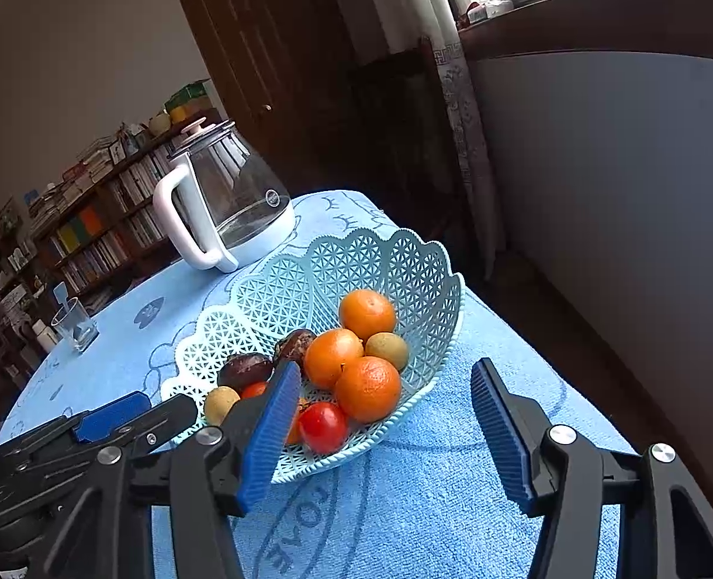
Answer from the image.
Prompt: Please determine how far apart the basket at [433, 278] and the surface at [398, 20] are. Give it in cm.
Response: Roughly 114 cm.

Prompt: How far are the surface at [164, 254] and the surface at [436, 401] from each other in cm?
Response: Roughly 220 cm.

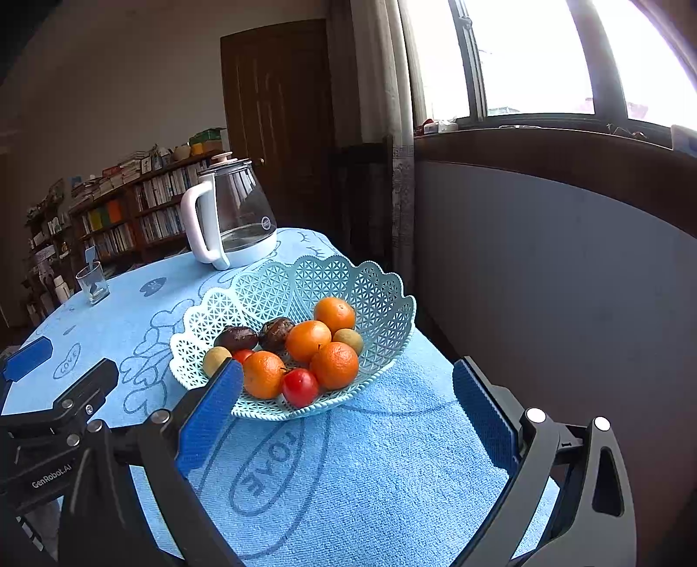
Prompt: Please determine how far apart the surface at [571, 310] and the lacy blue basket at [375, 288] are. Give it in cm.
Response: Roughly 48 cm.

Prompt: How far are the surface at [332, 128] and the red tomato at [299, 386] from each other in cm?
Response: Roughly 194 cm.

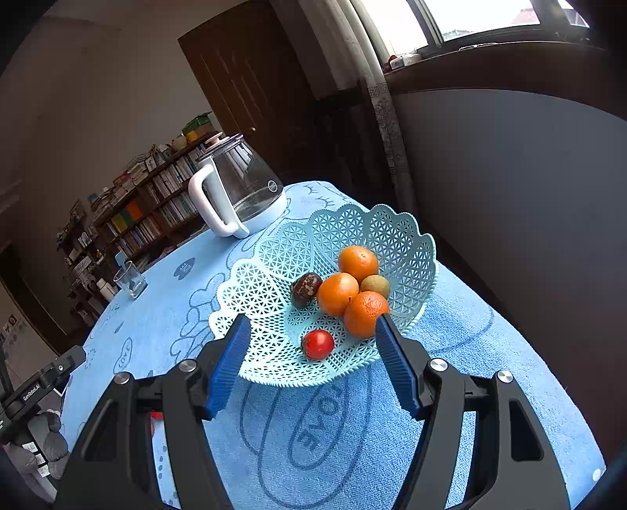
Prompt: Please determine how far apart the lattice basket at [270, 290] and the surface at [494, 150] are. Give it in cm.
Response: Roughly 67 cm.

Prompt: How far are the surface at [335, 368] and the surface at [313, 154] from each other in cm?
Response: Roughly 196 cm.

